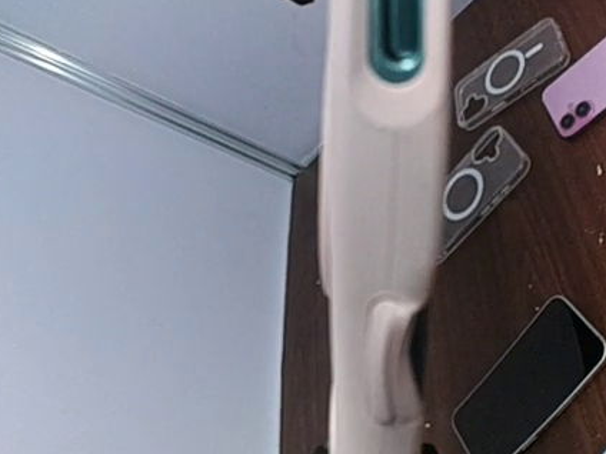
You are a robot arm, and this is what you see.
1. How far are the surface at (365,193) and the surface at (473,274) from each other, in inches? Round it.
That's roughly 16 in.
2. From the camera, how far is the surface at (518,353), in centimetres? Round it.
It's 34 cm away.
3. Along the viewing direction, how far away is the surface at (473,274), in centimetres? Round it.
43 cm.
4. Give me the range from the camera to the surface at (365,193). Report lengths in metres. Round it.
It's roughly 0.05 m from the lens.
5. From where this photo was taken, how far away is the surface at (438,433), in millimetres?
Maybe 394 mm.
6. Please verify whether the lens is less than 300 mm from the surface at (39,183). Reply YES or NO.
NO
